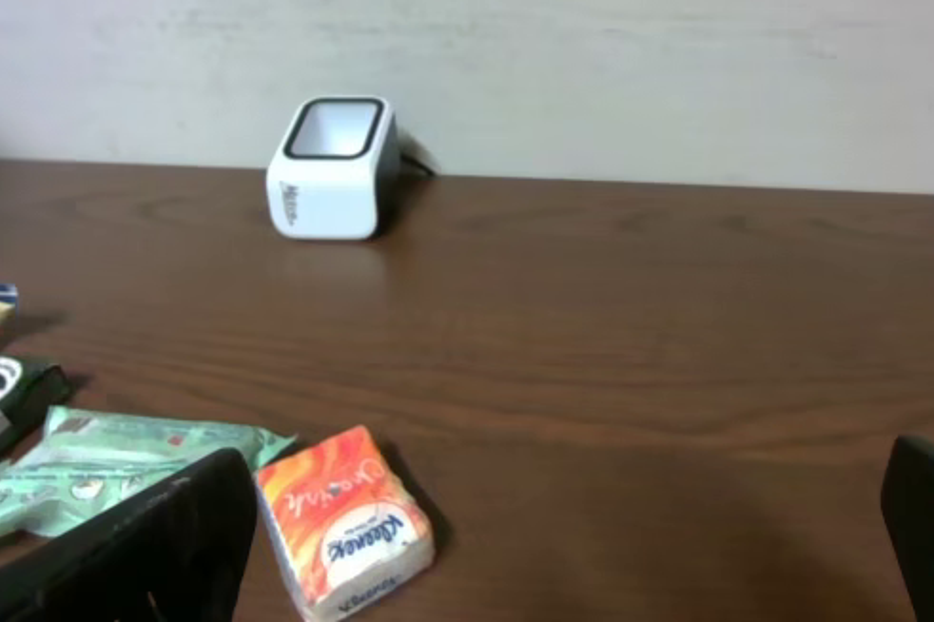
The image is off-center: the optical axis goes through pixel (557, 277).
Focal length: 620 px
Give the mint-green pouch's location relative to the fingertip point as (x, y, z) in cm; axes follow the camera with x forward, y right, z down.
18.0, -20.4, 4.5
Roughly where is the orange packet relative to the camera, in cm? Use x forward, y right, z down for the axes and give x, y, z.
23.8, -8.1, 9.8
